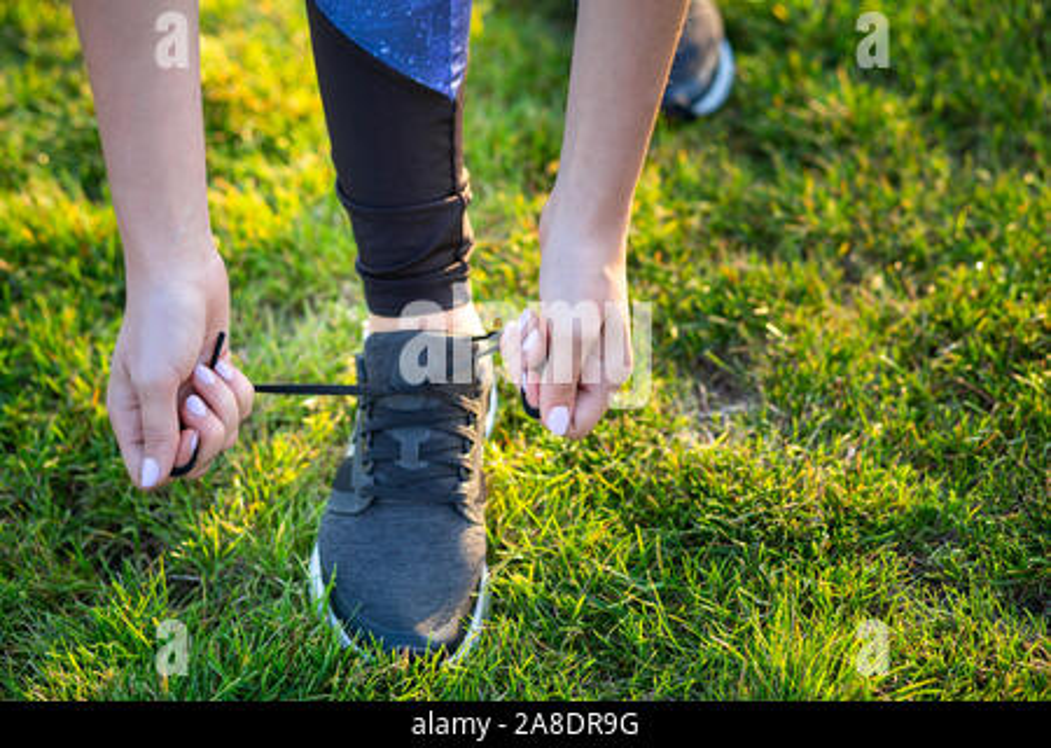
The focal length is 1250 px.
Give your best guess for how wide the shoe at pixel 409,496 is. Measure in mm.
About 89 mm.
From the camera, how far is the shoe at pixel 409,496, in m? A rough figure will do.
The camera is 0.73 m from the shoe at pixel 409,496.
